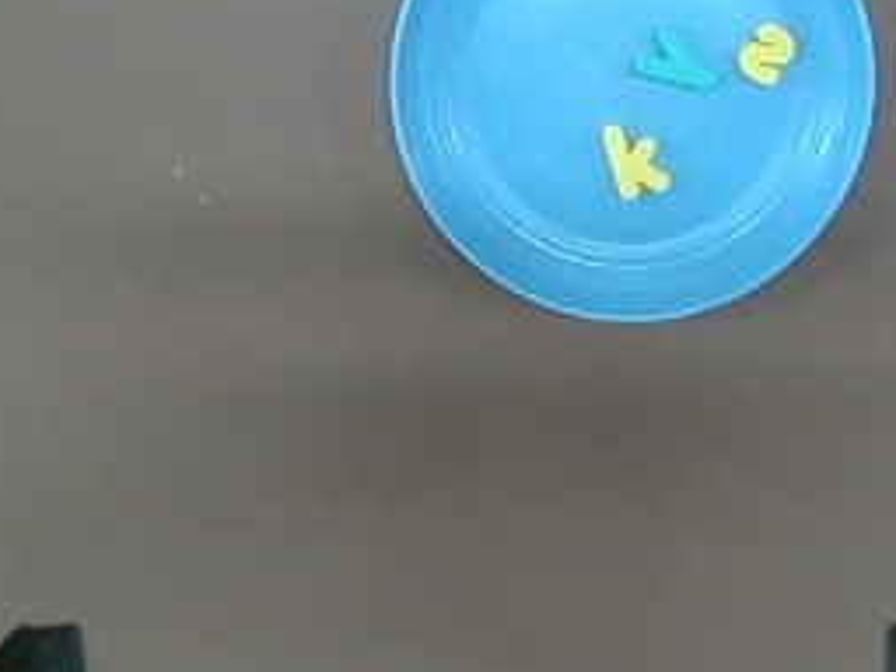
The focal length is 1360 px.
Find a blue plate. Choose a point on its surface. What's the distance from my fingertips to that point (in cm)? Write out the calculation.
Where the fingertips would meet: at (489, 654), depth ≈ 16.4 cm
Blue plate: at (628, 40), depth ≈ 56.9 cm
Forward = object depth - fingertip depth = 56.9 - 16.4 = 40.5 cm
Right of the fingertips ≈ 3.3 cm
Down from the fingertips ≈ -10.5 cm
Distance = √(forward² + right² + down²) = √(40.5² + 3.3² + (-10.5)²) = 42.0 cm
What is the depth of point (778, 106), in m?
0.573
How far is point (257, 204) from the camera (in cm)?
58.5
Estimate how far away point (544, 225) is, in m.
0.575
